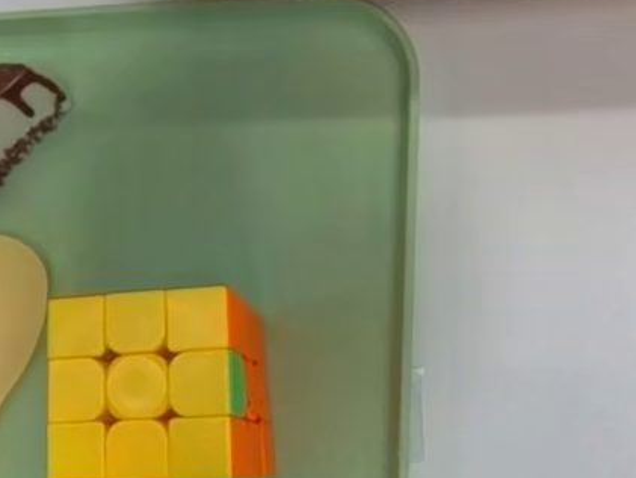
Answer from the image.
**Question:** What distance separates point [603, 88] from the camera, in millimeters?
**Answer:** 337

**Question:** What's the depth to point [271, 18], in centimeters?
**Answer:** 35.5

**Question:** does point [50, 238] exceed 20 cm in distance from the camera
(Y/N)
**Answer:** Y

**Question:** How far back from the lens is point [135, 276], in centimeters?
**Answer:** 33.9

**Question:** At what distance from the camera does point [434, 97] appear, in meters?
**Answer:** 0.345

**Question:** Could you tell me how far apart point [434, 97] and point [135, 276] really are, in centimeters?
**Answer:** 11.9

